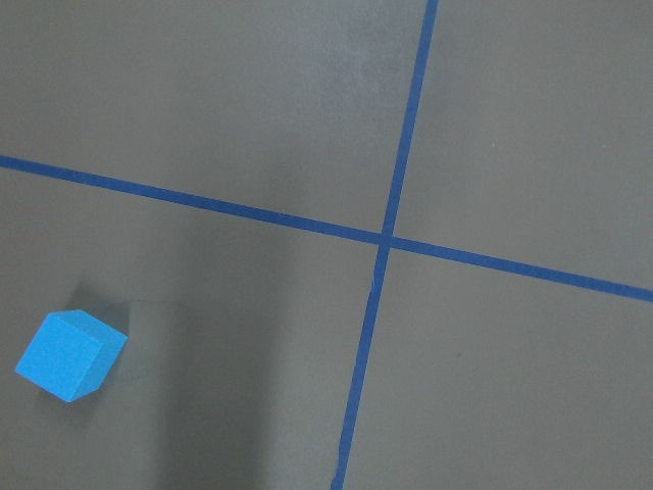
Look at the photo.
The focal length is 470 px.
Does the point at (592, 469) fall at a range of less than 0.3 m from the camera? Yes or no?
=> no
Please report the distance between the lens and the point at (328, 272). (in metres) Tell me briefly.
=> Looks like 0.408 m.
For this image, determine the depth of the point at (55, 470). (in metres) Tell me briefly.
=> That's 0.394 m.
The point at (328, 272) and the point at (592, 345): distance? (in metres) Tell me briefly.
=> Just about 0.239 m.
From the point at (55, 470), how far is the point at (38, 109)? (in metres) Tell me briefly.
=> The distance is about 0.310 m.
